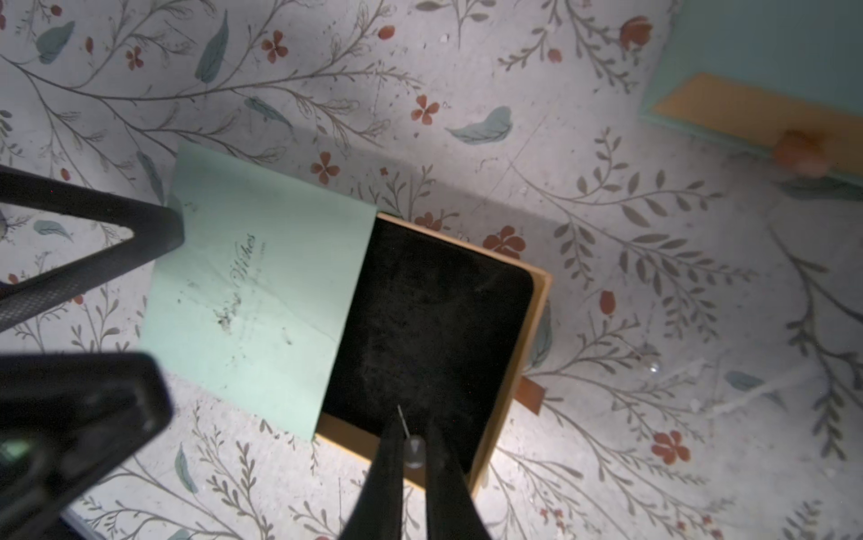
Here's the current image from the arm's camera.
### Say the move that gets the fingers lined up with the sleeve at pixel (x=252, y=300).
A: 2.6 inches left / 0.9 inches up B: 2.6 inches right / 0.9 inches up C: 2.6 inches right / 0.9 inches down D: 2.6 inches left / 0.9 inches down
A

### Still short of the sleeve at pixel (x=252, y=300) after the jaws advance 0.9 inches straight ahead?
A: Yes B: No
A

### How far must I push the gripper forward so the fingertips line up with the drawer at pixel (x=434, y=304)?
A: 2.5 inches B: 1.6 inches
B

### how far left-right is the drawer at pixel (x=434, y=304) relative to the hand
0.2 inches right

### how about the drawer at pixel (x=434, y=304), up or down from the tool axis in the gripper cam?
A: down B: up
B

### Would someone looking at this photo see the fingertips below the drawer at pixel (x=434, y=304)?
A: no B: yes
B

